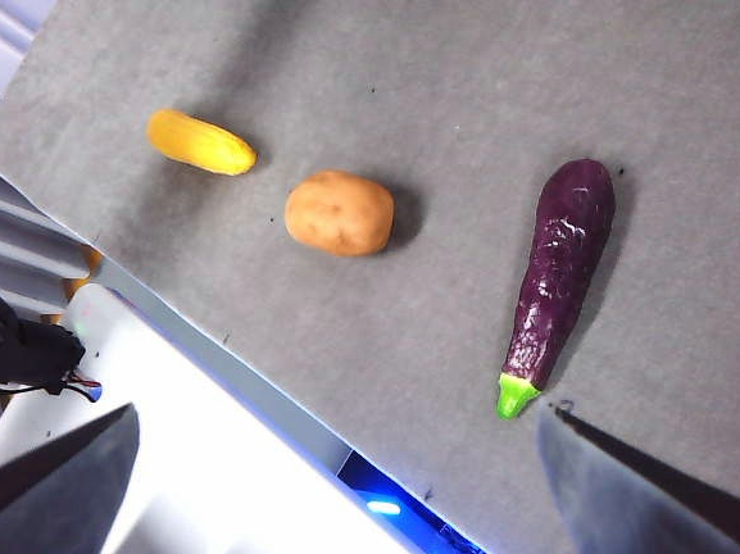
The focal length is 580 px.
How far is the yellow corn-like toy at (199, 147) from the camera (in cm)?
52.8
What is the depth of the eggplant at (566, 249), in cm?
36.1
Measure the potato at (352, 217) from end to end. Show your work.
Actual span ~ 8.4 cm
Edges: (289, 195), (390, 231)
Apparent span = sqrt((390 - 289)**2 + (231 - 195)**2) = 107 px
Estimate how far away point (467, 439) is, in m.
0.386
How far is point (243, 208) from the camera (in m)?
0.530
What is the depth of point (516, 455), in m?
0.369
